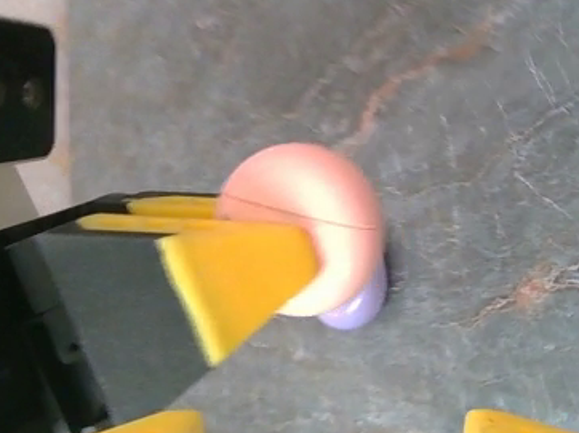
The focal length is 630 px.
Q1. farther from camera: the surface at 167,103 than the case at 322,208?
A1. yes

Q2. farther from camera: the surface at 531,309 than the surface at 330,409?
A2. no

Q3. farther from camera: the surface at 8,181 than the surface at 202,261?
A3. yes

Q4. farther from camera: the surface at 339,297 than the surface at 472,325?
A4. no

Q5. distance from the case at 322,208 to the surface at 167,103 in cm? Tell me briefly.
A5. About 32.7cm apart.

